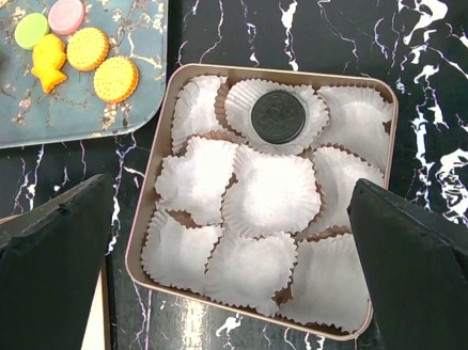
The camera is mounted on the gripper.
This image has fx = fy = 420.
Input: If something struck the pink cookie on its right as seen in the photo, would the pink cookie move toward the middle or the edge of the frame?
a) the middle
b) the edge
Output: b
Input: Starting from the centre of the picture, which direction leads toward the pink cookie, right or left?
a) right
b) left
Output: b
